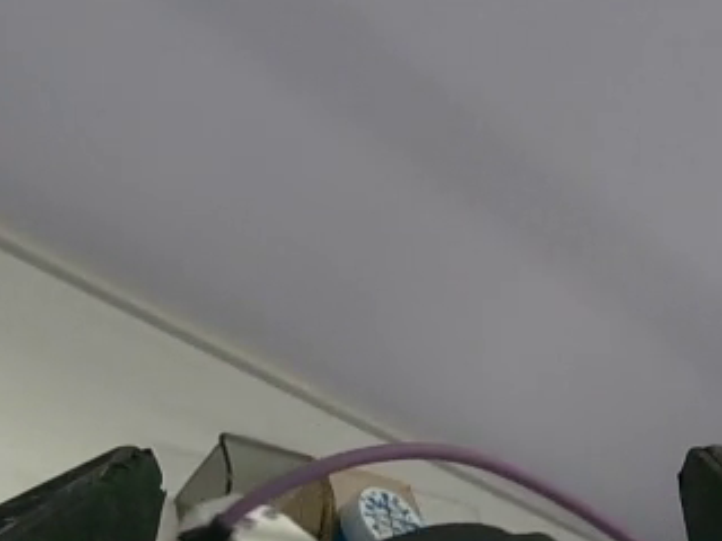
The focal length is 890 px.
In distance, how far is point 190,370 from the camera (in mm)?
704

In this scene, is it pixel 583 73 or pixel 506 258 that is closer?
pixel 583 73

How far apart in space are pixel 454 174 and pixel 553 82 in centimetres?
10.5

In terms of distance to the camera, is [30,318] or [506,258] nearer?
[30,318]

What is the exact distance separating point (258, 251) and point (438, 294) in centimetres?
16.1

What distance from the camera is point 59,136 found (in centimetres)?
67.5

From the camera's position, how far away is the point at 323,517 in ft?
1.903

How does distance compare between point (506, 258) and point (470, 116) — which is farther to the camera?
point (506, 258)

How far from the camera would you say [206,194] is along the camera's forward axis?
710mm

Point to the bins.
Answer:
[240, 481]

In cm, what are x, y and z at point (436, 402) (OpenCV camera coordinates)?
(7.4, 12.8, 84.7)

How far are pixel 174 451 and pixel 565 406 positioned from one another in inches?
16.41

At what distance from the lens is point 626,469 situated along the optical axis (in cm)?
92.8

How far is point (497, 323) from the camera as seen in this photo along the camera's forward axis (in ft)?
2.635

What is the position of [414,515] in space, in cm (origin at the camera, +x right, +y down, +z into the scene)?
(3.7, 17.2, 60.6)

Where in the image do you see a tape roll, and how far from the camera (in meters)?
(384, 515), 0.585 meters

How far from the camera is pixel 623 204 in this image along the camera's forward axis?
0.747m

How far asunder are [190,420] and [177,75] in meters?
0.247

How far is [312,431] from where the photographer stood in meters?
0.745
